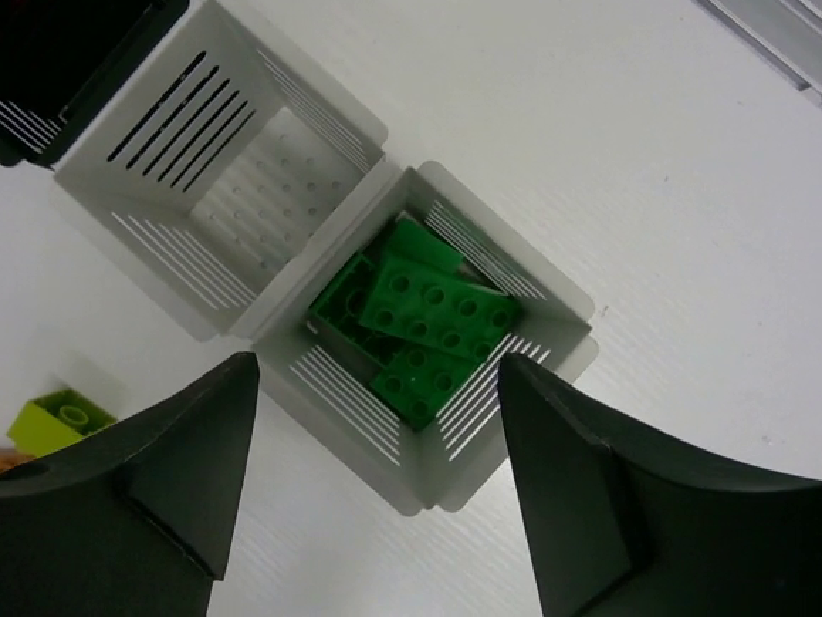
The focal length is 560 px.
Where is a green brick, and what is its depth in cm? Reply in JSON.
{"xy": [420, 304], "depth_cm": 23.1}
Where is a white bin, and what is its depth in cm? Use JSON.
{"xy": [230, 176], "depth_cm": 27.3}
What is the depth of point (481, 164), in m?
0.27
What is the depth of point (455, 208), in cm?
17.1
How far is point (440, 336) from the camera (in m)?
0.24
